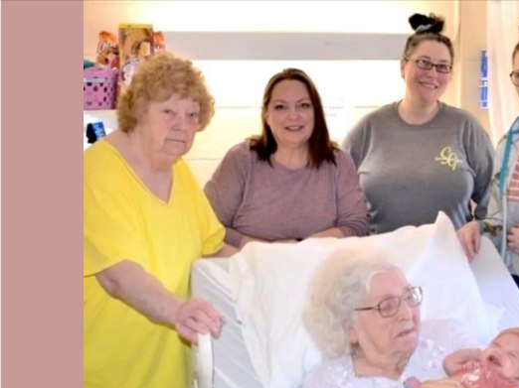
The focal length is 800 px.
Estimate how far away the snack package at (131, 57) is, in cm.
318.0
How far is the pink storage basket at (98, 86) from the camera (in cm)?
310.2
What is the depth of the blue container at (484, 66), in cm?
348.4
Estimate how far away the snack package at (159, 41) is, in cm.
321.7
